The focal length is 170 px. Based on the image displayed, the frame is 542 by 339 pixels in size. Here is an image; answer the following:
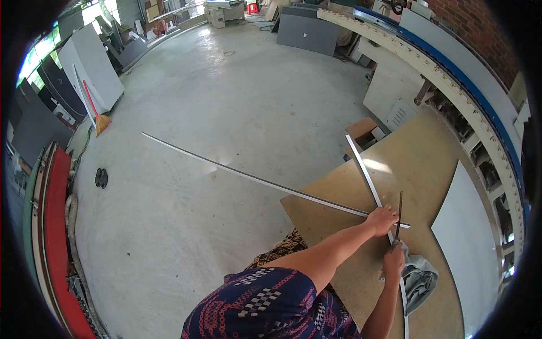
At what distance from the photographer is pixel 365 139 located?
3.888ft

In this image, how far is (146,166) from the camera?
1322 mm

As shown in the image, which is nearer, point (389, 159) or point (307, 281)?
point (307, 281)

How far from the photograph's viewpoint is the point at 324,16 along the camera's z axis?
3.374 ft

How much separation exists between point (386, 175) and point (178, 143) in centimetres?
151.3

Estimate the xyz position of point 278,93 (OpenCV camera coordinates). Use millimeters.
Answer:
(64, -726, 1757)

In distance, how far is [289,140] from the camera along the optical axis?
1.417m

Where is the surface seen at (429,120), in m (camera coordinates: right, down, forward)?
(1.073, -0.279, 0.792)

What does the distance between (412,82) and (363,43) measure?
55.0 centimetres

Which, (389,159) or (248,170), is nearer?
(389,159)

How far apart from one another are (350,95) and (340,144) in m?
0.837

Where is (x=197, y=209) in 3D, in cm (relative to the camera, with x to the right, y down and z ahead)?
(-51.8, 33.8, 110.0)

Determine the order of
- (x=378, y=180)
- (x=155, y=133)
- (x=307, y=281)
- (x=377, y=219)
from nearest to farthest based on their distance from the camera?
(x=307, y=281) < (x=377, y=219) < (x=378, y=180) < (x=155, y=133)

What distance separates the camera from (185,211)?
110.1 centimetres

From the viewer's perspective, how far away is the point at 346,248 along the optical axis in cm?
29.4

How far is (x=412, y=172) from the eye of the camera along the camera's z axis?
56.1cm

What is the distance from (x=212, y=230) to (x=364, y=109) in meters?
1.906

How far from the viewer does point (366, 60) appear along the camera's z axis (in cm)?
220.1

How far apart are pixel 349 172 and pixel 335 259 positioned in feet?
1.231

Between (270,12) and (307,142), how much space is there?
596.8 cm

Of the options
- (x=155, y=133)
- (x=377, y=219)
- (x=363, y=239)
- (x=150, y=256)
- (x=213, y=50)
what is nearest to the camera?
(x=363, y=239)

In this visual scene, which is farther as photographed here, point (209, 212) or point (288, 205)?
point (209, 212)

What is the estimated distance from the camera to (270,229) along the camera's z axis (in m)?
1.037
